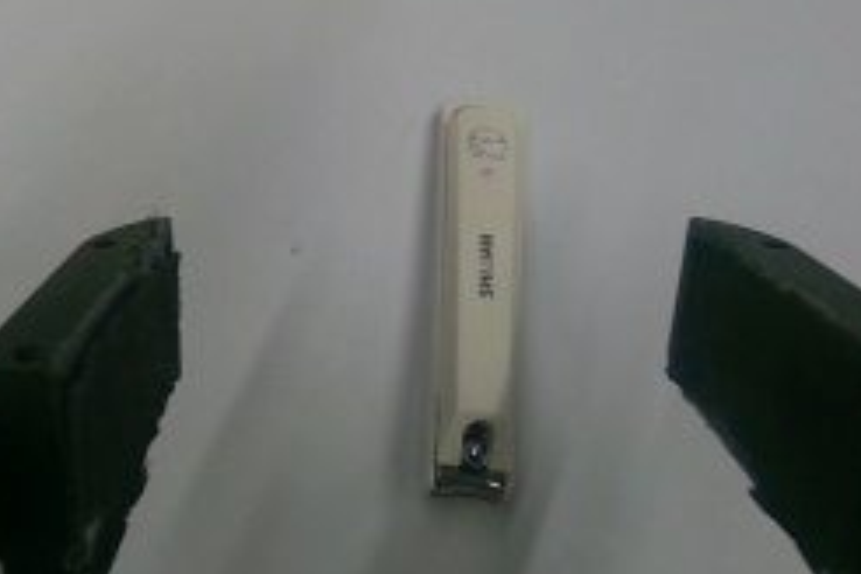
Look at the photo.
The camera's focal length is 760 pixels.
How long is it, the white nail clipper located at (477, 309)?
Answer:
Maybe 7 centimeters.
